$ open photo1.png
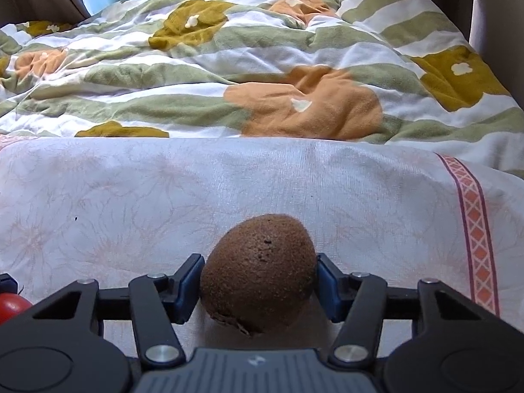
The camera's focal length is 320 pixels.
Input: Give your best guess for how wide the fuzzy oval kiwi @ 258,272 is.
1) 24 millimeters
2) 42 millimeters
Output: 2)
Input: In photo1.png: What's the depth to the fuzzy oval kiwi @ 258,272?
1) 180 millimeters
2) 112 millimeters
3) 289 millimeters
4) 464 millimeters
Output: 2)
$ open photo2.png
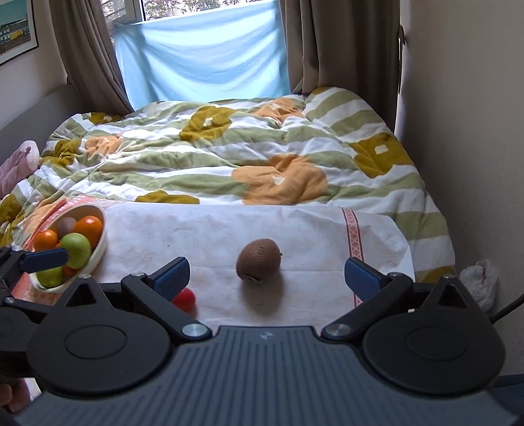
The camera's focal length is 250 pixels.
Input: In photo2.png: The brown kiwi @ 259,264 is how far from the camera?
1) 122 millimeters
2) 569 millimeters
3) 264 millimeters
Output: 3)
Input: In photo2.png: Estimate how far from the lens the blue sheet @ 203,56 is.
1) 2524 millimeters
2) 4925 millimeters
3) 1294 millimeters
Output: 3)
